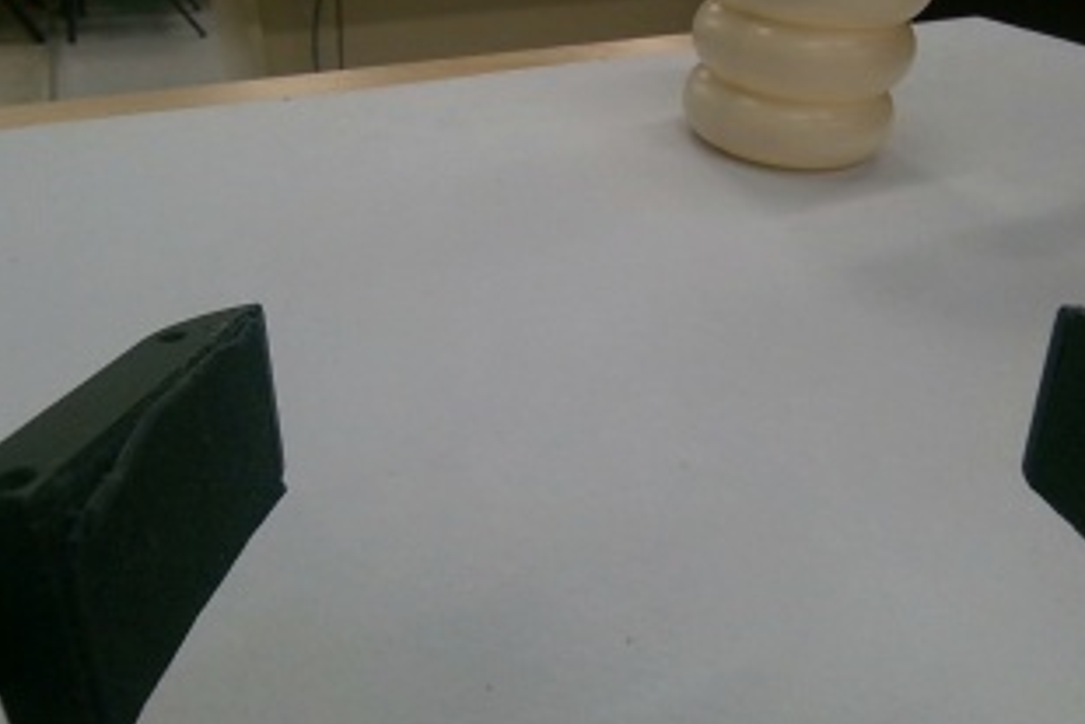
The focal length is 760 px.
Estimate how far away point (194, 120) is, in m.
0.37
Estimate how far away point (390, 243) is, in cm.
28.4
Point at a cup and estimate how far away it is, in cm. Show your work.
Location: (813, 40)
Endpoints: (696, 28), (911, 55)
Apparent size = sqrt((911 - 696)^2 + (55 - 28)^2) = 217 px
Physical size: about 9.7 cm
Depth = focal length * physical size / apparent size = 760 * 9.7 / 217 = 34.0 cm
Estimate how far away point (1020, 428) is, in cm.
21.8
